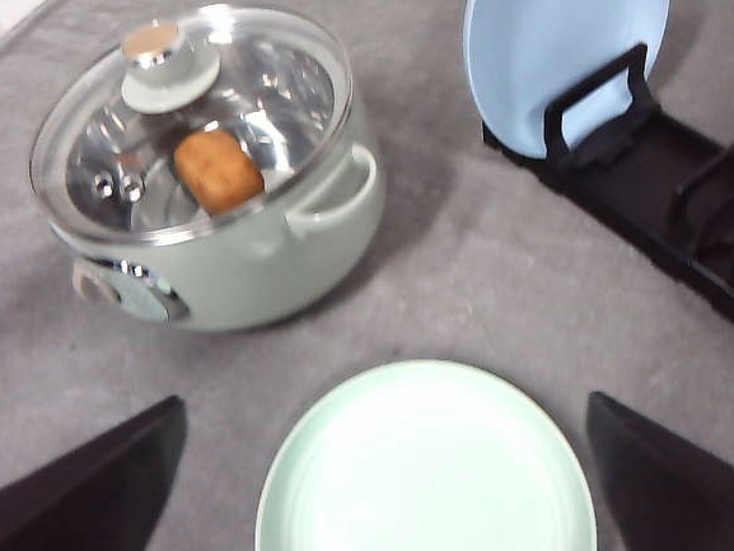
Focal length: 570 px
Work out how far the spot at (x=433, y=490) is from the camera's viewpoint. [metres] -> 0.367
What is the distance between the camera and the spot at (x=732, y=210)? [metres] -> 0.408
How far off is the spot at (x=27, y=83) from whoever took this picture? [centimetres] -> 74.7
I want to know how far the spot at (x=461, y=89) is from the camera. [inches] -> 22.7
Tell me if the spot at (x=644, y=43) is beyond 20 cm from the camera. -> Yep.
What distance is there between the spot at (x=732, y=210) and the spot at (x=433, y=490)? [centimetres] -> 29.0
